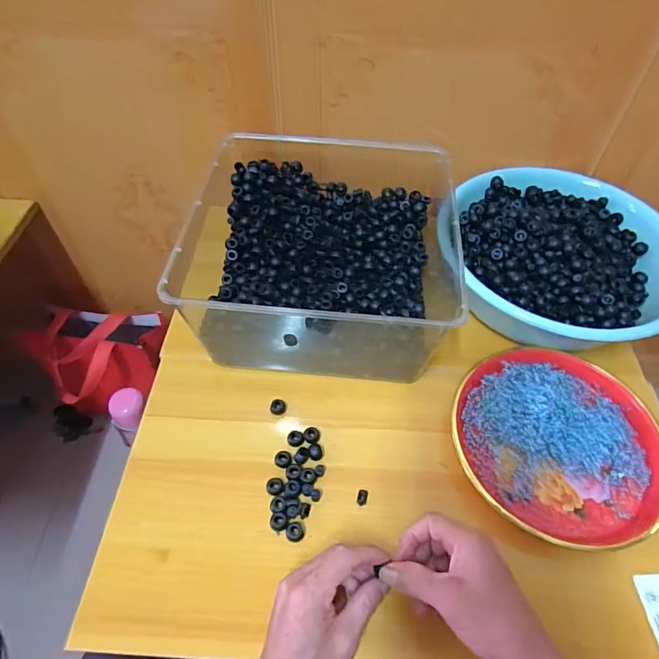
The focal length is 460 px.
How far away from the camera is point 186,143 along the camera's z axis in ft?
1.96

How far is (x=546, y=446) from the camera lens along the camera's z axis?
19.09 inches

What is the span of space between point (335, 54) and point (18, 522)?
3.163ft

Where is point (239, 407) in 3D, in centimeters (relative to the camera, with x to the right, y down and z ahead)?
(-10.3, 8.9, 52.7)

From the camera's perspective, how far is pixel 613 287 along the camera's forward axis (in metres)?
0.56

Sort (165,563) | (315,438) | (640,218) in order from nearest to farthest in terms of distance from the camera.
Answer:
(165,563) < (315,438) < (640,218)

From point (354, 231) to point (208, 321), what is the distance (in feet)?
0.77

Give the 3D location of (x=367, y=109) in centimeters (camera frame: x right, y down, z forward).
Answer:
(4.7, -27.3, 56.8)

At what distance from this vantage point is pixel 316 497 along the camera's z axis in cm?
45.9

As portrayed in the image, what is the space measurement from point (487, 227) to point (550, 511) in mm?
333

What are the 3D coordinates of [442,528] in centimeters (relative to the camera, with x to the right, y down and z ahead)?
(9.3, 16.4, 37.7)

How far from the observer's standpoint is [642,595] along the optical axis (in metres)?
0.42

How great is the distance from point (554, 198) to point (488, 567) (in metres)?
0.49

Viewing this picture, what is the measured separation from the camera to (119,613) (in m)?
0.40

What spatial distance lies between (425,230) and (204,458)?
398 mm

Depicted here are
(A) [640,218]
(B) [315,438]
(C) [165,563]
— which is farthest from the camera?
(A) [640,218]

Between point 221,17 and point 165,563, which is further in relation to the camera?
point 221,17

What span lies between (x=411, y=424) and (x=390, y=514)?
10.7 centimetres

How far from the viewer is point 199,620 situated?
16.26 inches

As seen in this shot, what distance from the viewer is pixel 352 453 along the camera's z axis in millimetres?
495

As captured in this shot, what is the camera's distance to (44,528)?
2.852 ft

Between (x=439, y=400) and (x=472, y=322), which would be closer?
(x=439, y=400)
